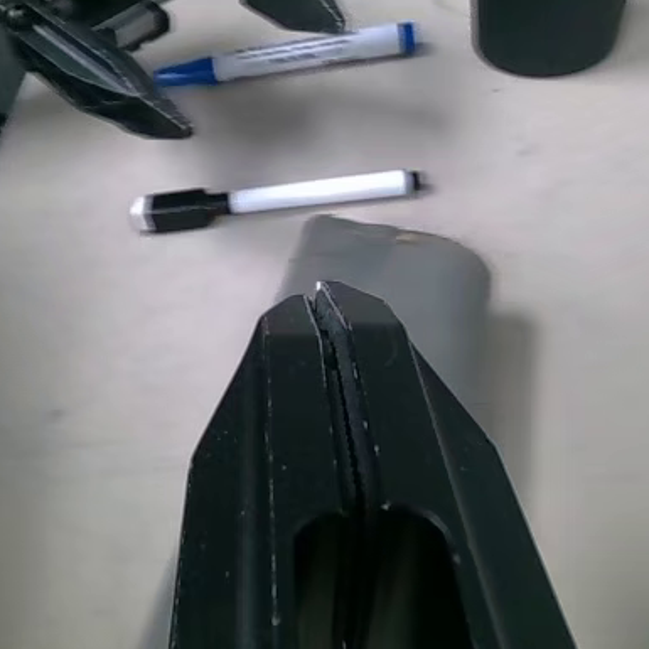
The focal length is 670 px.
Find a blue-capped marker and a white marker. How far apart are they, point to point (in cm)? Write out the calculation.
Blue-capped marker: at (386, 39), depth ~ 30.0 cm
White marker: at (172, 211), depth ~ 25.2 cm
Gap in the image plane ~ 12.2 cm
Depth gap = 30.0 - 25.2 = 4.8 cm
Total distance = sqrt(gap in the image plane**2 + depth gap**2) = sqrt(12.2**2 + 4.8**2) = 13.1 cm
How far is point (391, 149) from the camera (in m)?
0.260
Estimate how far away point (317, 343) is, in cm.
7.6
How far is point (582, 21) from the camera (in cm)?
26.7
